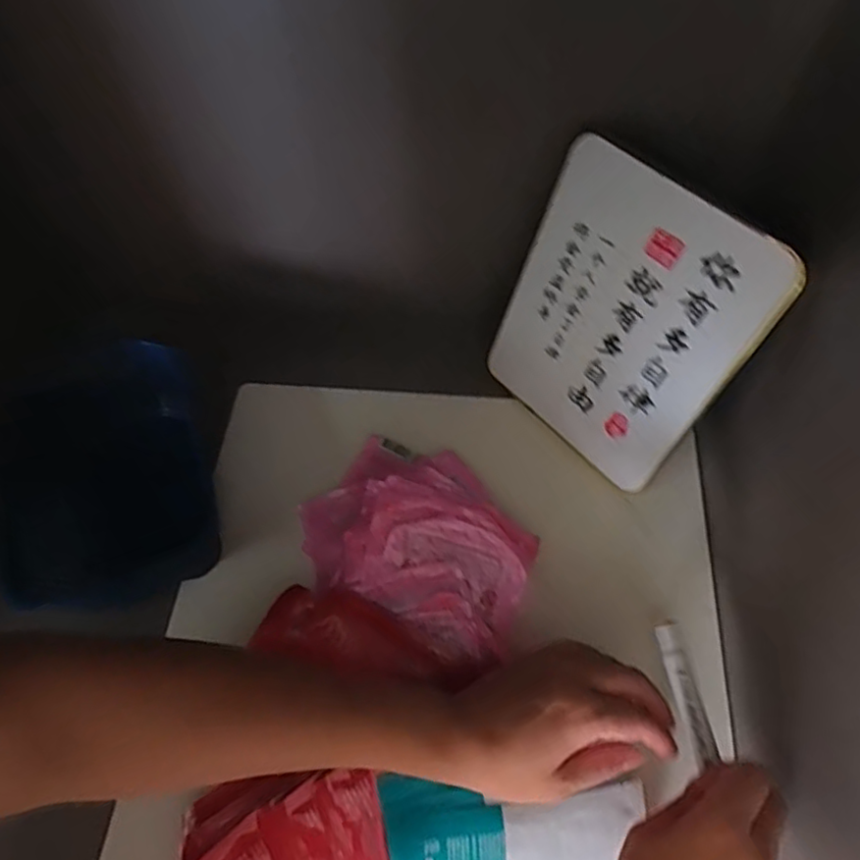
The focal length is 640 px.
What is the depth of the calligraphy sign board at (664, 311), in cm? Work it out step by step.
Edges: (705, 200), (564, 441)
Physical span ≈ 22.9 cm
Span in the image = sqrt((705 - 564)^2 + (441 - 200)^2) = 279 px
Distance = focal length * physical span / span in the image = 640 * 22.9 / 279 = 52.5 cm
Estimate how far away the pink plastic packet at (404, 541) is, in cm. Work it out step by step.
Edges: (303, 506), (510, 632)
Physical span ≈ 20.6 cm
Span in the image = sqrt((510 - 303)^2 + (632 - 506)^2) = 242 px
Distance = focal length * physical span / span in the image = 640 * 20.6 / 242 = 54.5 cm
